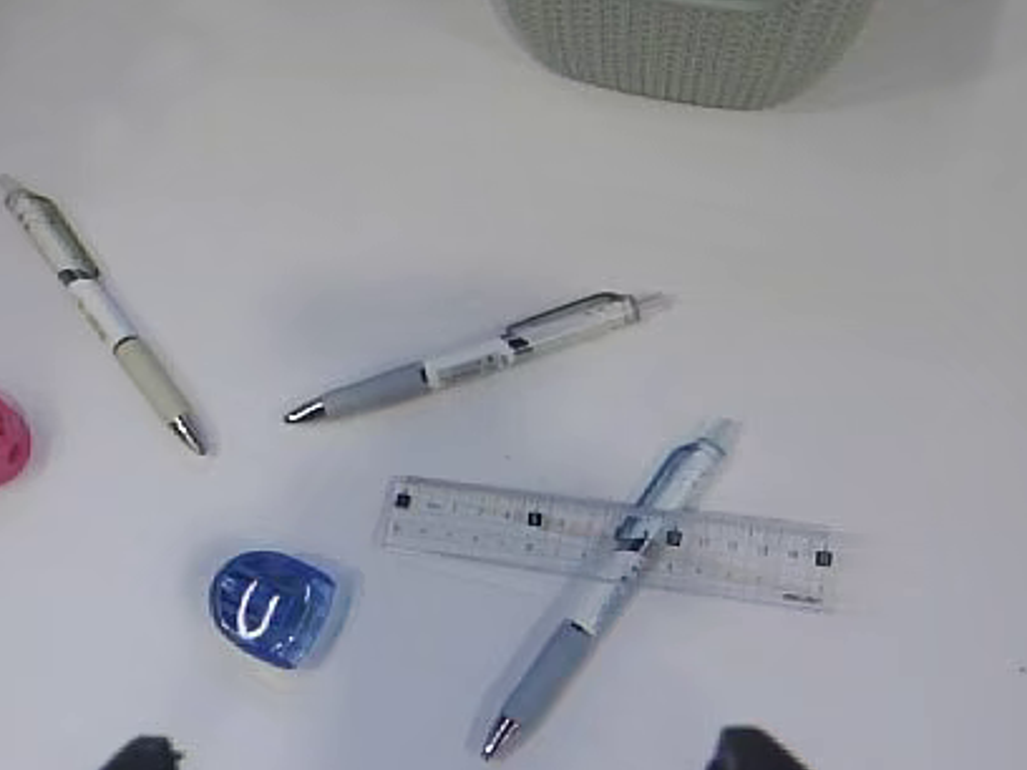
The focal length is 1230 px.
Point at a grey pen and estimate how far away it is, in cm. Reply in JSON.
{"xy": [582, 318], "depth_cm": 46.1}
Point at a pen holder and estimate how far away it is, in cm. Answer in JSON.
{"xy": [711, 28], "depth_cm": 43.0}
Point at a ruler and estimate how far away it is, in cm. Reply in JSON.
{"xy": [746, 557], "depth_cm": 42.6}
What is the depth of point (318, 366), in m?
0.474
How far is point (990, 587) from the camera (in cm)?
42.7
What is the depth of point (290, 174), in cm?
50.0
